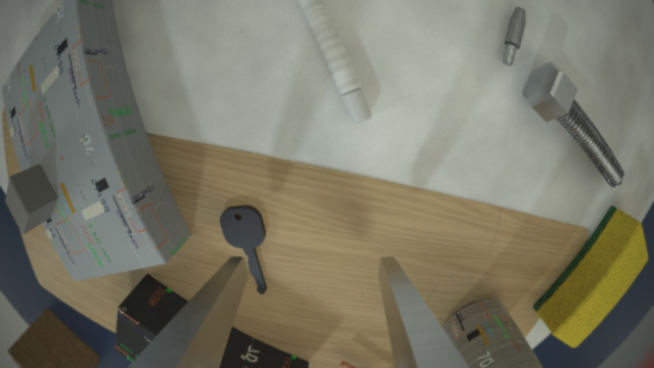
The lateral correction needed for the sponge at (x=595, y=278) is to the right.
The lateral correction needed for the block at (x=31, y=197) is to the left.
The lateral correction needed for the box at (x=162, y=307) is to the left.
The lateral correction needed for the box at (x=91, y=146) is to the left.
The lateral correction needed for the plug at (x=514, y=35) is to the right.
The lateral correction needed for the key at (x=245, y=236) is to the left.
